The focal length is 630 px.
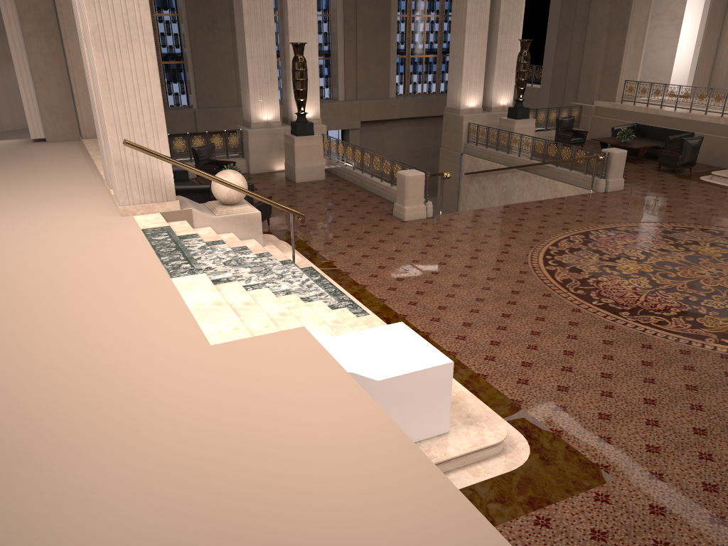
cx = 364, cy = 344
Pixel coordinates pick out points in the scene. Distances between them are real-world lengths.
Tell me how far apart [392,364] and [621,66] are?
16745 mm

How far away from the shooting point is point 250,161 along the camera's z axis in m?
14.6

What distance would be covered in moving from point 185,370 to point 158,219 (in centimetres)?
405

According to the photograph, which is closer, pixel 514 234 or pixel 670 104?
pixel 514 234

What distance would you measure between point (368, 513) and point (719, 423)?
3952 mm

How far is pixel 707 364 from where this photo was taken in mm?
6508

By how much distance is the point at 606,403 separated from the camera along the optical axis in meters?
5.84

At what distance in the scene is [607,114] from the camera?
18.2 metres

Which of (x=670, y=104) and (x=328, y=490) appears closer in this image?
(x=328, y=490)

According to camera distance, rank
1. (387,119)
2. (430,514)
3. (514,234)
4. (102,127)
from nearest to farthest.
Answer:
(430,514), (102,127), (514,234), (387,119)

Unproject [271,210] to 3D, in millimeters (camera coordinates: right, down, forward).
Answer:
(-1610, -2340, 10869)

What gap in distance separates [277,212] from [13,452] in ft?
28.6

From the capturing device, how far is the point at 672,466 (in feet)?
16.4

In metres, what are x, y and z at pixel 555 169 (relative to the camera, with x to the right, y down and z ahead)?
(4.31, -3.94, 14.08)

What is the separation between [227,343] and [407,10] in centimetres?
2153

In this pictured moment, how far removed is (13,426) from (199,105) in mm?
18496

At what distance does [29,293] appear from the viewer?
5.71 m

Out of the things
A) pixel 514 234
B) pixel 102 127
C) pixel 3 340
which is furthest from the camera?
pixel 514 234

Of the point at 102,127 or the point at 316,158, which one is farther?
the point at 316,158

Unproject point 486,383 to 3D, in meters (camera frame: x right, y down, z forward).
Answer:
(1.21, 0.38, 6.16)

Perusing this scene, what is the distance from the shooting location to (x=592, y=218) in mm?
11343

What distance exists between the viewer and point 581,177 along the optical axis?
44.1 feet

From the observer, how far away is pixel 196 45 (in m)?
19.4
